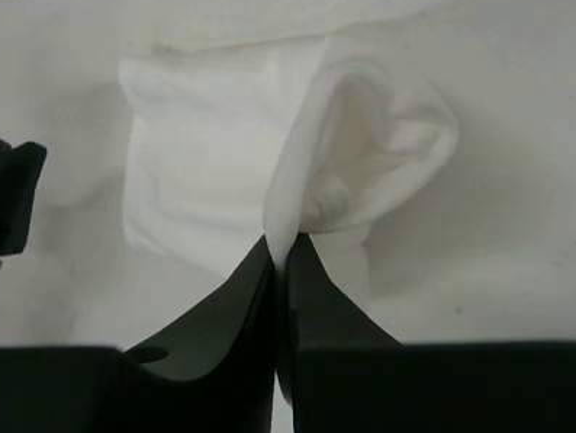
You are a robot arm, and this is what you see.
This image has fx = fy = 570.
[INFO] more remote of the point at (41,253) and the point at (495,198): The point at (41,253)
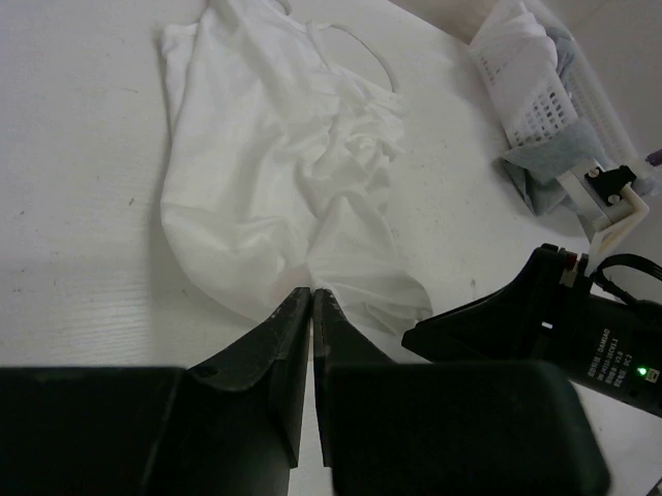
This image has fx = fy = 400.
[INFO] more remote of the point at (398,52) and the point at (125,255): The point at (398,52)
